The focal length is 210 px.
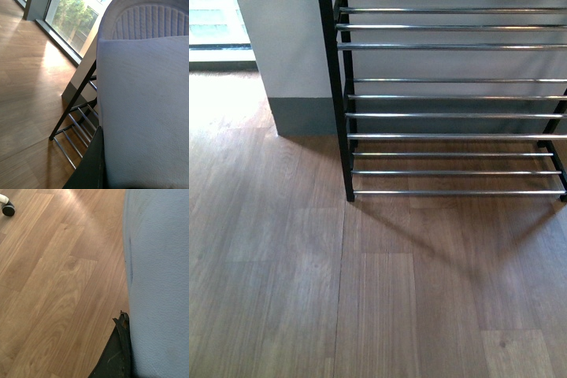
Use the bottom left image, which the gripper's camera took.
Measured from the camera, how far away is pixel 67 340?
584 mm

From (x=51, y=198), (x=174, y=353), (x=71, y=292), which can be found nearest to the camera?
(x=174, y=353)

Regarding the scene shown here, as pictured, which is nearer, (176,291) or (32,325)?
(176,291)

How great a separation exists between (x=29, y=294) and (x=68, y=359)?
0.258 meters

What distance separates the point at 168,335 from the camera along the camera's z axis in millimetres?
63

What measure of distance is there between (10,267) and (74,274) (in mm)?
271

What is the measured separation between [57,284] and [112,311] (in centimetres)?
21.5

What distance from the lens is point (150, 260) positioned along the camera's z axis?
0.069m

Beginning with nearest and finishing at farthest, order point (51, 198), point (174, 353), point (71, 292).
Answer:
point (174, 353), point (71, 292), point (51, 198)

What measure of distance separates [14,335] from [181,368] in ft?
2.182

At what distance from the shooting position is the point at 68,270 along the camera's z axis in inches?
27.01

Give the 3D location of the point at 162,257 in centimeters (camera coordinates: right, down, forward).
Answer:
(2.2, -0.9, 6.6)

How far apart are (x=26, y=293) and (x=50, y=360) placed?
241 millimetres

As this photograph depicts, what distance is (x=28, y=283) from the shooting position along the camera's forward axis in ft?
2.372

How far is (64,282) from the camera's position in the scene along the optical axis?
0.671 metres

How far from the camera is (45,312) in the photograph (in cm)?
65.0

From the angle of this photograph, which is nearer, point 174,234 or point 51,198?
point 174,234

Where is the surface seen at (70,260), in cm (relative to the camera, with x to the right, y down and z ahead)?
(-7.9, -7.6, 69.9)

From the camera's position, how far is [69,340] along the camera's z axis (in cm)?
58.2

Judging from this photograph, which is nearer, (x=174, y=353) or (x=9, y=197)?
(x=174, y=353)

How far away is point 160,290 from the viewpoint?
66 mm

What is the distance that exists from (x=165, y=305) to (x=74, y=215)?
0.781m

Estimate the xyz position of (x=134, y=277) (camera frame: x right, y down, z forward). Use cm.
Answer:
(1.5, -0.2, 7.6)
